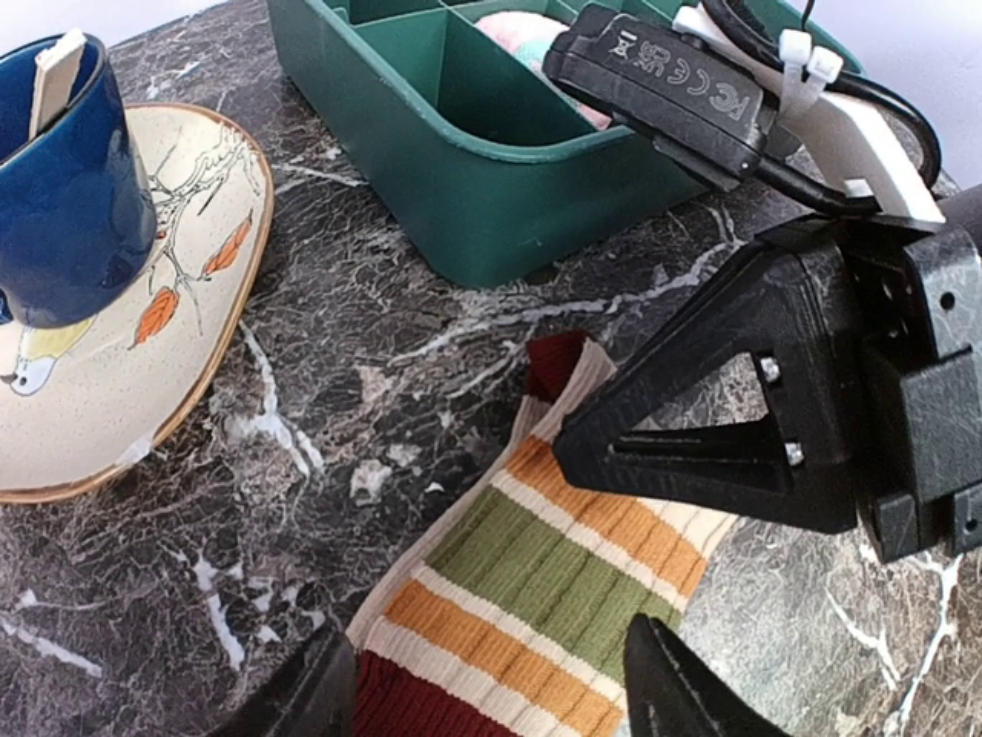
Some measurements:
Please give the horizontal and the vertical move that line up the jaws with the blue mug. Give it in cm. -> Left 13.2 cm and up 8.0 cm
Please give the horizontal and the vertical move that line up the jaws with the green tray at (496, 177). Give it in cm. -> Right 0.3 cm and up 7.6 cm
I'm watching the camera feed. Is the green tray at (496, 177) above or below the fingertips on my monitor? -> Above
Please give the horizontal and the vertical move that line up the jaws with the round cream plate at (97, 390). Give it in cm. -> Left 14.4 cm and up 1.2 cm
